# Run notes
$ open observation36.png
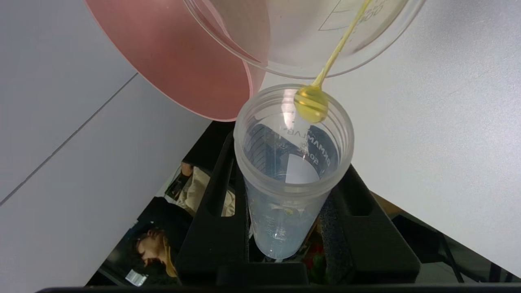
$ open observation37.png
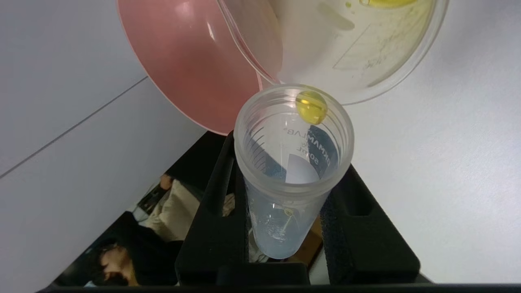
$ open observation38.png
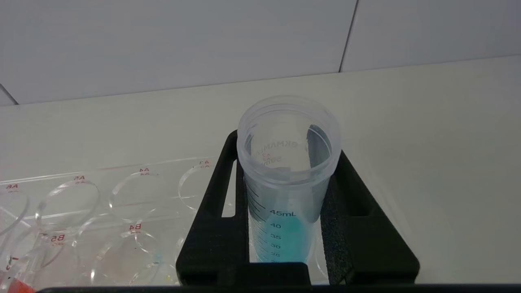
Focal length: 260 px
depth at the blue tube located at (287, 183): 8.3 cm
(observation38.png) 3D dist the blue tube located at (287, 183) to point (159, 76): 28.1 cm
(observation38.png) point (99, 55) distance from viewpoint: 28.4 cm
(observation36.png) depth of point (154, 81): 25.1 cm
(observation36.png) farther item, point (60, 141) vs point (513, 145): Point (60, 141)
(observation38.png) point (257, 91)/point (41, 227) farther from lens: Point (257, 91)
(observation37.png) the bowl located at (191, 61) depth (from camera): 27.5 cm
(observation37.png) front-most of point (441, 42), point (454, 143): Point (441, 42)
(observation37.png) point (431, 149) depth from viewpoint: 22.5 cm
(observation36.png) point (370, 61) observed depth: 20.3 cm
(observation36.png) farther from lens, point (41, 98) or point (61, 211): Point (61, 211)
